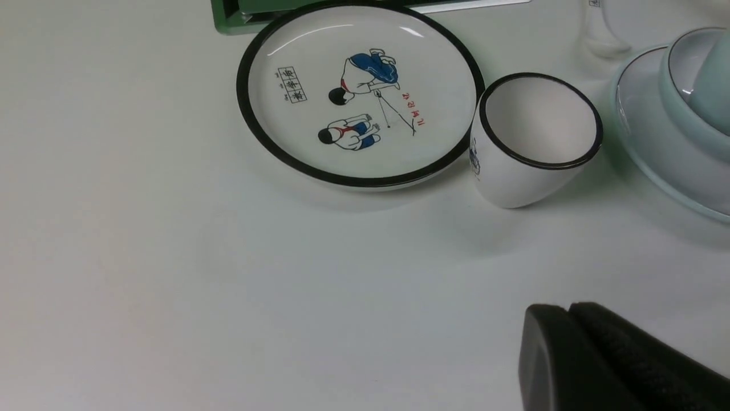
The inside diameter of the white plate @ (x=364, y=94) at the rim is 175 mm.
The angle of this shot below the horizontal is 59 degrees.
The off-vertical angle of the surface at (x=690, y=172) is 85 degrees.
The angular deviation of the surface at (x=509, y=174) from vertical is 11 degrees.
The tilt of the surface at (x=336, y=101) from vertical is 89 degrees.
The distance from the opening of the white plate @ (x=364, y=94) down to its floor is 18 mm.
